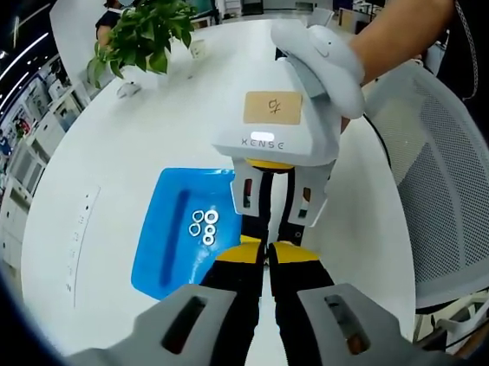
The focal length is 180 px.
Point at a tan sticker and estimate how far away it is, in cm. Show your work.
Pixel: (276, 107)
Edges: (244, 108), (301, 108)
Span in pixels = 301 − 244 = 57 px
Physical span ≈ 2.5 cm
Depth = focal length × physical span ÷ span in pixels = 180 × 2.5 ÷ 57 = 7.9 cm
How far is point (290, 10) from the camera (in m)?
4.355
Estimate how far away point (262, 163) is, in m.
0.089
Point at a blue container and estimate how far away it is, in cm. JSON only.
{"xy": [172, 259], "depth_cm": 19.5}
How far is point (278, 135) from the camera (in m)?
0.076
